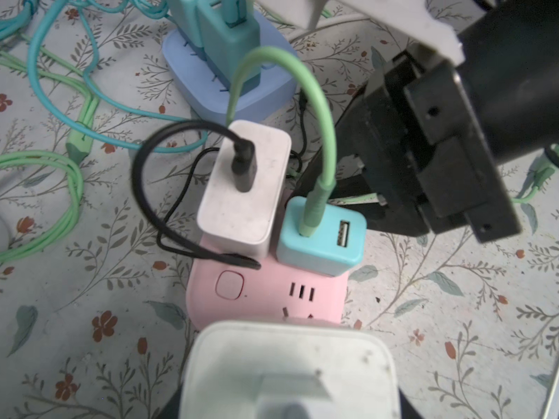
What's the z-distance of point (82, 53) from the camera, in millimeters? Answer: 227 millimeters
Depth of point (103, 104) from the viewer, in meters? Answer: 0.213 meters
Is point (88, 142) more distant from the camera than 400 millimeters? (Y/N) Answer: N
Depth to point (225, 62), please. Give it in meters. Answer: 0.162 meters
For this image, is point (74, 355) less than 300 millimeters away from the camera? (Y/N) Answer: Y
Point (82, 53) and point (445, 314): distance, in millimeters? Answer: 383 millimeters
